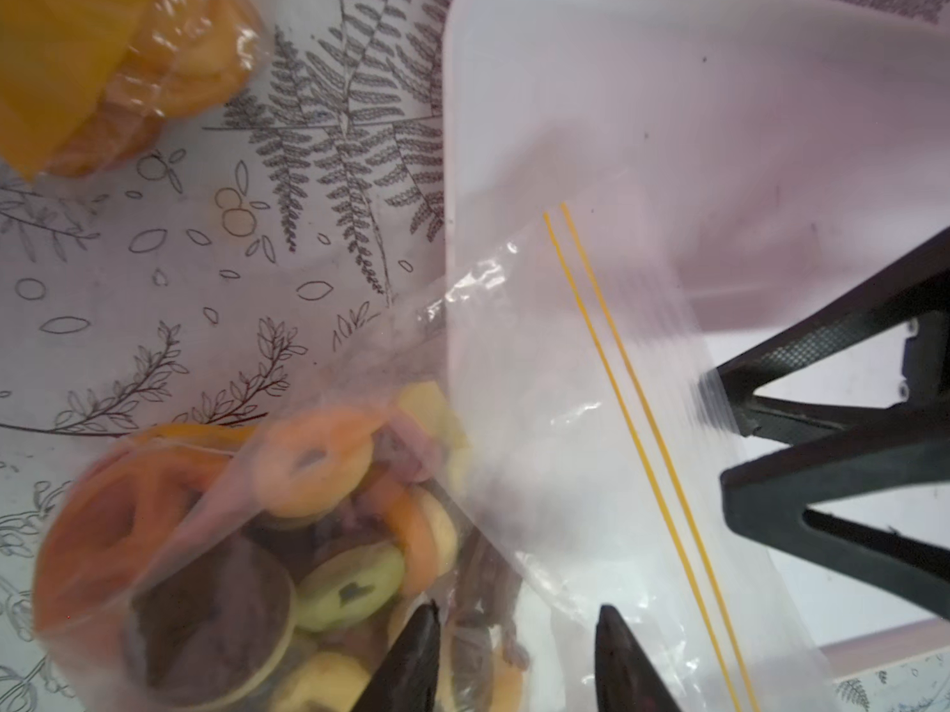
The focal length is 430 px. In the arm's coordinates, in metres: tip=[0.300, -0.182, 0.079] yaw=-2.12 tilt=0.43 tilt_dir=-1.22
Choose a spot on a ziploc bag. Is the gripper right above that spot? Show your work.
Ziploc bag: at (64, 66)
Going straight down, the gripper lands at: (472, 501)
Offset right in the image ≈ -0.091 m
Offset up in the image ≈ 0.113 m
Image right, in the arm's axes = (cos(yaw), sin(yaw)) = (cos(-2.12), sin(-2.12)) = (-0.522, -0.853)
Image up, in the arm's axes = (-sin(yaw), cos(yaw)) = (0.853, -0.522)
Move = offset right * image right + offset up * image up = -0.091 * (-0.522, -0.853) + 0.113 * (0.853, -0.522) = (0.144, 0.019) m
Goal = tip + move = (0.300, -0.182) + (0.144, 0.019) = (0.444, -0.163) m
Length of the move = sqrt(0.144^2 + 0.019^2) = 0.145 m
Lined up (within 0.02 m)? 0.145 >= 0.02, so no
